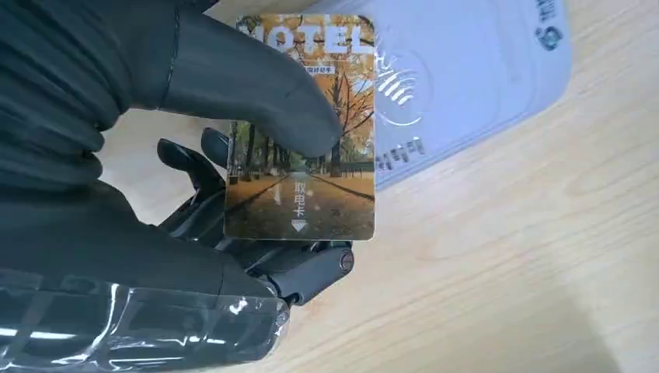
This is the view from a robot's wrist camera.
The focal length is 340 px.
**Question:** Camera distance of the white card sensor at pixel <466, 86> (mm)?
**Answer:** around 134 millimeters

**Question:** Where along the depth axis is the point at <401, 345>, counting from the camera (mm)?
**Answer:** around 253 millimeters

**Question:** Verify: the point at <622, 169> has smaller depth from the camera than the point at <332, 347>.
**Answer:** yep

